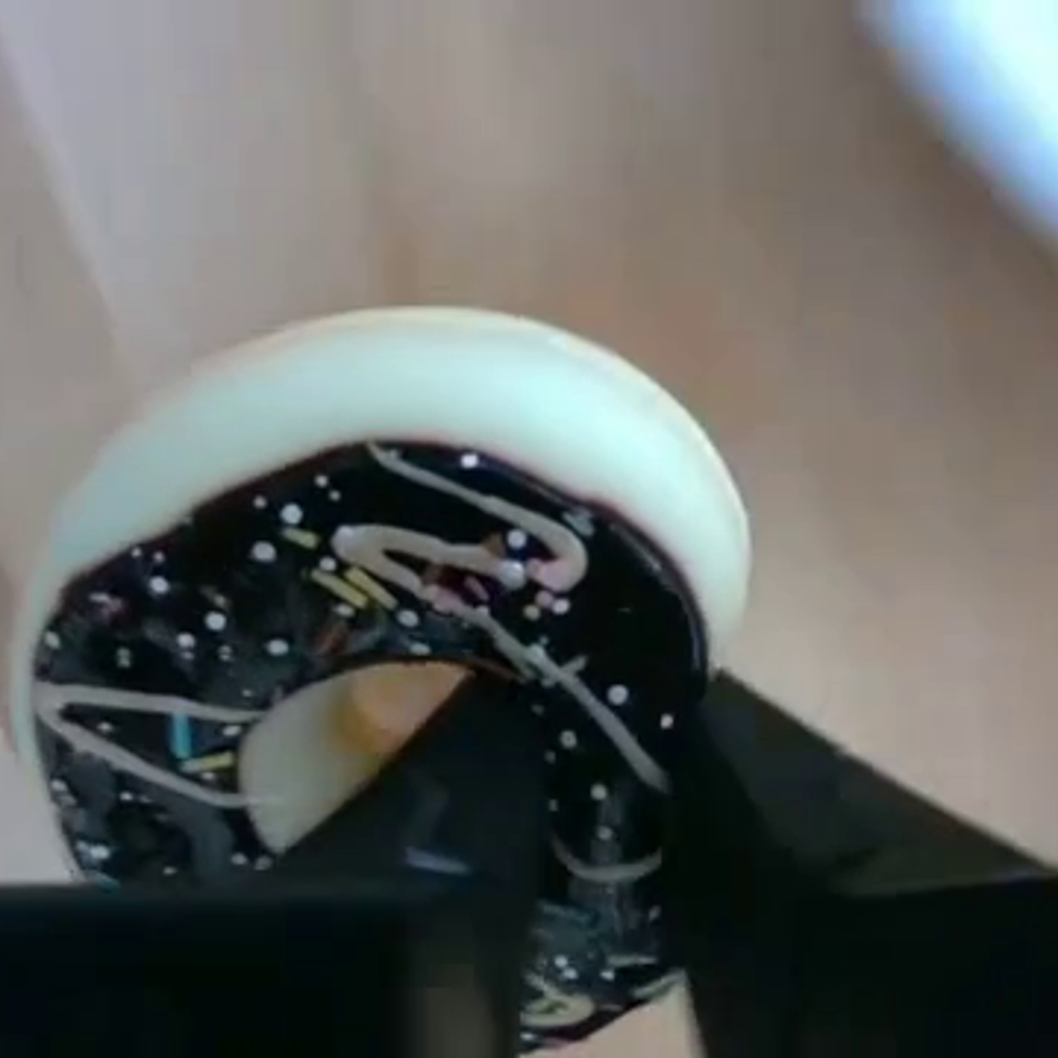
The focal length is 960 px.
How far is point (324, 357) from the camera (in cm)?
8.5
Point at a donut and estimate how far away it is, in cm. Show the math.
Position in the image: (418, 495)
Edges: (63, 504), (672, 738)
Apparent size = √((672 − 63)² + (738 − 504)²) = 652 px
Physical size ≈ 6.0 cm
Depth = focal length × physical size ÷ apparent size = 960 × 6.0 ÷ 652 = 8.8 cm
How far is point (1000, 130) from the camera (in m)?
0.107
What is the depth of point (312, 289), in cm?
13.5
